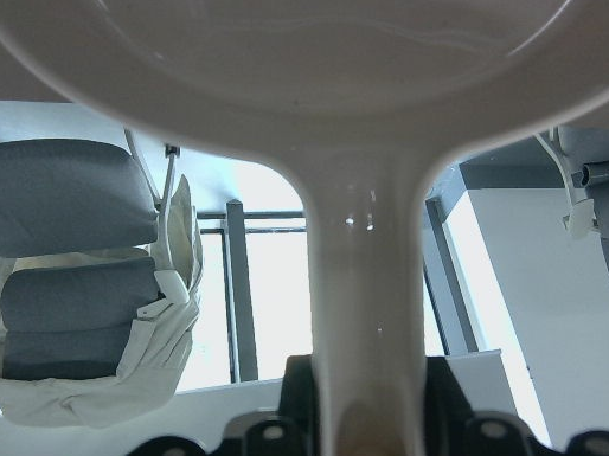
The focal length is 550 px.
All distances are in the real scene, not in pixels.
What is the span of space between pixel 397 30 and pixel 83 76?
0.100m

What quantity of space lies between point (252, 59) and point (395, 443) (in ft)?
0.426

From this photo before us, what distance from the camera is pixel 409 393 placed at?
137 mm

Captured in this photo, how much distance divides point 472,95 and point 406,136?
0.032m

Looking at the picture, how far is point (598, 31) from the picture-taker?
0.158m

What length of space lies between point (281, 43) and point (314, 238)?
79mm

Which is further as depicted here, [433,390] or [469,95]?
[469,95]

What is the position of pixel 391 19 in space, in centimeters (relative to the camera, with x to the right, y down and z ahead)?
(2.9, -7.0, 18.7)

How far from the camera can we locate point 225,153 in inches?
6.01

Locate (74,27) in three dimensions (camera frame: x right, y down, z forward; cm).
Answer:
(-7.0, -6.1, 17.2)

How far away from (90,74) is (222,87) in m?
0.046

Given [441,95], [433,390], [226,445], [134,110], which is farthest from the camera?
[441,95]

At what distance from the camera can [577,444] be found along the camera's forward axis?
10.1 centimetres

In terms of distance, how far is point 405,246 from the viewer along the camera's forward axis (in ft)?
0.468

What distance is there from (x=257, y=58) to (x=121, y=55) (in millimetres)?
44

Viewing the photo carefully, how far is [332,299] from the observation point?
142 millimetres

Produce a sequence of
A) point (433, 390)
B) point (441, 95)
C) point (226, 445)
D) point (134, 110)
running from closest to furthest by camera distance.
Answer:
point (226, 445), point (433, 390), point (134, 110), point (441, 95)

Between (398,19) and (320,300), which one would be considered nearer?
(320,300)

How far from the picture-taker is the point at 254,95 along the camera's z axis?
19.2 centimetres

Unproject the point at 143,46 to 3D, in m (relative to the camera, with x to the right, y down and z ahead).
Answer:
(-0.054, -0.061, 0.190)

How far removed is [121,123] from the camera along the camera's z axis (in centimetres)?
14.8

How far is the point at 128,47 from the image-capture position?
0.613ft

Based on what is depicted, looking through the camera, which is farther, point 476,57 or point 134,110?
point 476,57
